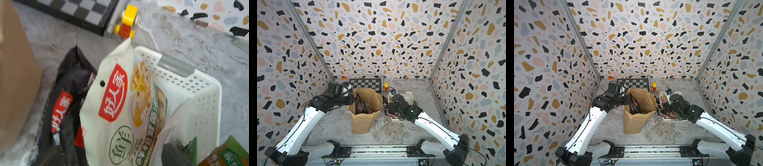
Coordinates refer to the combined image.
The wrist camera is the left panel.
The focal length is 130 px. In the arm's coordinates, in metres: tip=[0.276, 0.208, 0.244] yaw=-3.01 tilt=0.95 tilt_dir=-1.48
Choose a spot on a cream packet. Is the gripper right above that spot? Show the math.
Cream packet: at (116, 105)
Where the gripper would land: (108, 150)
Error right in the picture ~ 0.009 m
Error up in the picture ~ 0.051 m
Picture right, in the arm's axes = (cos(yaw), sin(yaw)) = (cos(-3.01), sin(-3.01)) = (-0.991, -0.131)
Picture up, in the arm's axes = (-sin(yaw), cos(yaw)) = (0.131, -0.991)
Move = error right * picture right + error up * picture up = 0.009 * (-0.991, -0.131) + 0.051 * (0.131, -0.991) = (-0.002, -0.052) m
New position = tip + move = (0.276, 0.208) + (-0.002, -0.052) = (0.274, 0.156) m
Length of the move = sqrt((-0.002)**2 + (-0.052)**2) = 0.052 m
Lined up (within 0.02 m)? 0.052 >= 0.02, so no
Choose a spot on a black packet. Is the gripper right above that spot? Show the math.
Black packet: at (60, 114)
Where the gripper would land: (108, 150)
Error right in the picture ~ -0.059 m
Error up in the picture ~ 0.036 m
Picture right, in the arm's axes = (cos(yaw), sin(yaw)) = (cos(-3.01), sin(-3.01)) = (-0.991, -0.131)
Picture up, in the arm's axes = (-sin(yaw), cos(yaw)) = (0.131, -0.991)
Move = error right * picture right + error up * picture up = -0.059 * (-0.991, -0.131) + 0.036 * (0.131, -0.991) = (0.063, -0.028) m
New position = tip + move = (0.276, 0.208) + (0.063, -0.028) = (0.339, 0.180) m
Length of the move = sqrt(0.063**2 + (-0.028)**2) = 0.069 m
Lined up (within 0.02 m)? 0.069 >= 0.02, so no
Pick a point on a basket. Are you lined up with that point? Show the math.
Basket: at (201, 89)
Where the gripper would land: (108, 150)
Error right in the picture ~ 0.229 m
Error up in the picture ~ 0.125 m
Picture right, in the arm's axes = (cos(yaw), sin(yaw)) = (cos(-3.01), sin(-3.01)) = (-0.991, -0.131)
Picture up, in the arm's axes = (-sin(yaw), cos(yaw)) = (0.131, -0.991)
Move = error right * picture right + error up * picture up = 0.229 * (-0.991, -0.131) + 0.125 * (0.131, -0.991) = (-0.211, -0.154) m
New position = tip + move = (0.276, 0.208) + (-0.211, -0.154) = (0.065, 0.054) m
Length of the move = sqrt((-0.211)**2 + (-0.154)**2) = 0.261 m
Lined up (within 0.02 m)? 0.261 >= 0.02, so no
